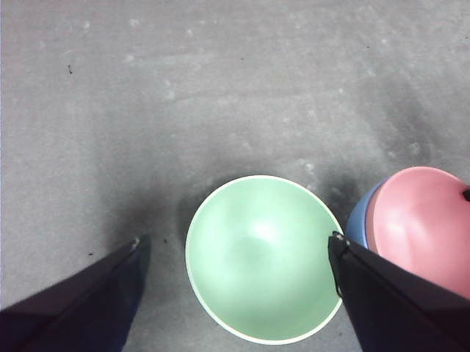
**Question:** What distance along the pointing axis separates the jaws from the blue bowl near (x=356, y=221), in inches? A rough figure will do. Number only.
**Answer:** 6

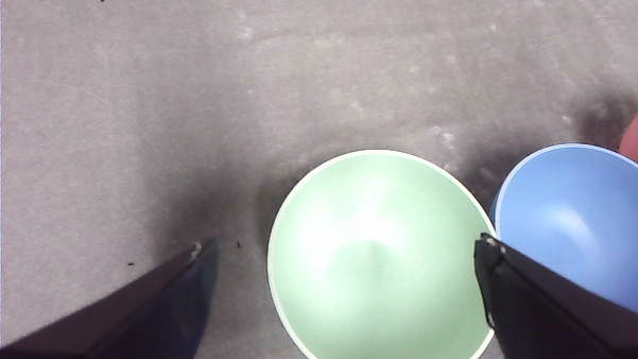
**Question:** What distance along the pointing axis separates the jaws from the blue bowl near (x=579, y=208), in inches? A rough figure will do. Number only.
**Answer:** 10

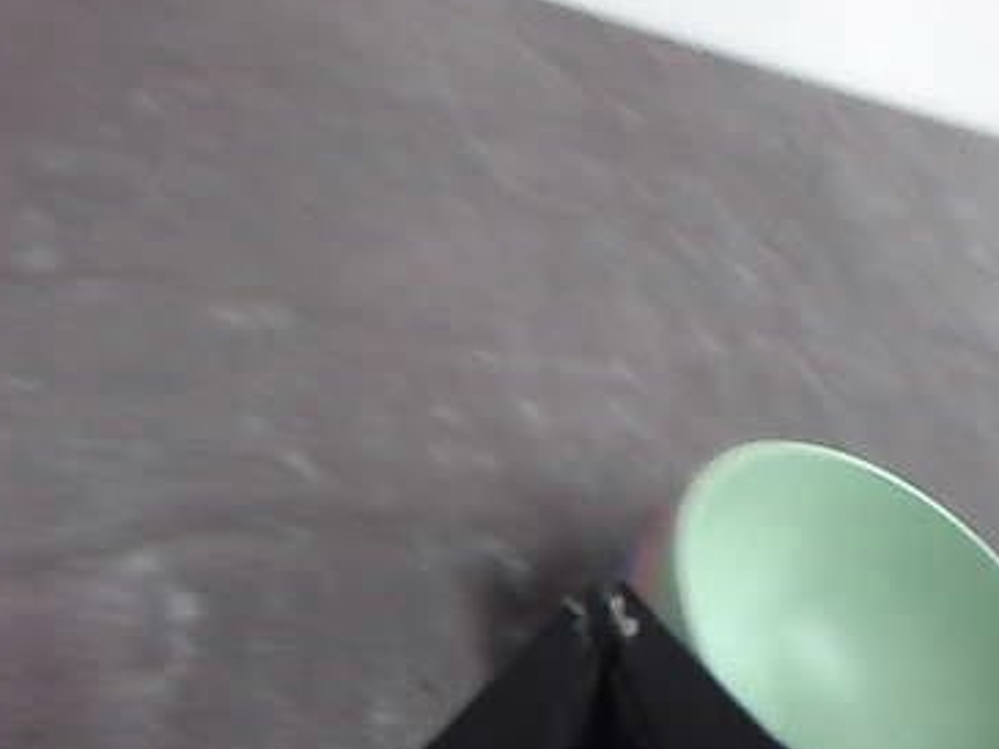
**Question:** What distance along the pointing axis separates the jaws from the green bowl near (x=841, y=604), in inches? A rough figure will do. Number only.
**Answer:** 10

